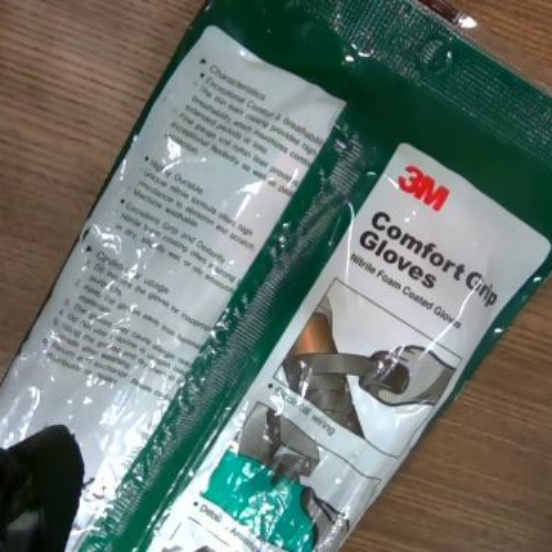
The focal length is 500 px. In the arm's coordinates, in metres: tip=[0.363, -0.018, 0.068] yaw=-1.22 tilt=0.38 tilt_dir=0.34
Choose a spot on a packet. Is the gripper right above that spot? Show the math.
Packet: pixel (354, 186)
Where the gripper would land: (335, 369)
Error right in the image ≈ 0.005 m
Error up in the image ≈ 0.057 m
Image right, in the arm's axes = (cos(yaw), sin(yaw)) = (cos(-1.22), sin(-1.22)) = (0.344, -0.939)
Image up, in the arm's axes = (-sin(yaw), cos(yaw)) = (0.939, 0.344)
Move = error right × image right + error up × image up = 0.005 × (0.344, -0.939) + 0.057 × (0.939, 0.344) = (0.055, 0.015) m
New position = tip + move = (0.363, -0.018) + (0.055, 0.015) = (0.418, -0.003) m
Distance to move = √(0.055² + 0.015²) = 0.057 m
Lined up (within 0.02 m)? 0.057 ≥ 0.02, so no
